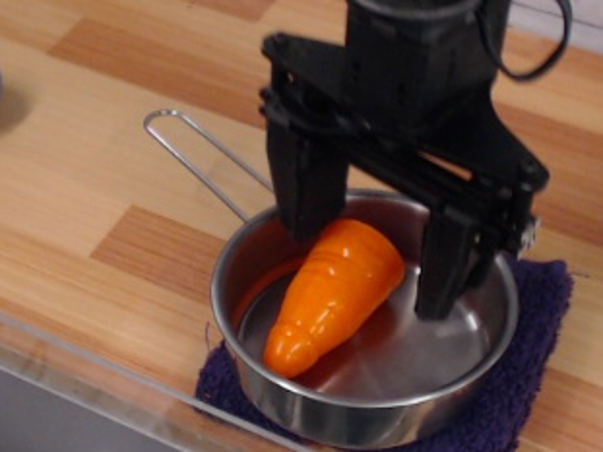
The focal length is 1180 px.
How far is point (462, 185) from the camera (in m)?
0.354
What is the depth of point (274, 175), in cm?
38.8
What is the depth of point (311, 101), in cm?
37.5
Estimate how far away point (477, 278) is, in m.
0.382
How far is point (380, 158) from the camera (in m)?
0.363
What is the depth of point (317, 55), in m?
0.369
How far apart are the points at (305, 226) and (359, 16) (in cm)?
9.8
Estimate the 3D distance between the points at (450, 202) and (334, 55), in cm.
6.1
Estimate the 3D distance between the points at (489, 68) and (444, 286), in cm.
6.8
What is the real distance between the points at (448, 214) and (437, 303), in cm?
3.8
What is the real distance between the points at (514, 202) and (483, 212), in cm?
0.9
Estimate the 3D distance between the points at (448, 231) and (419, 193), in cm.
2.0
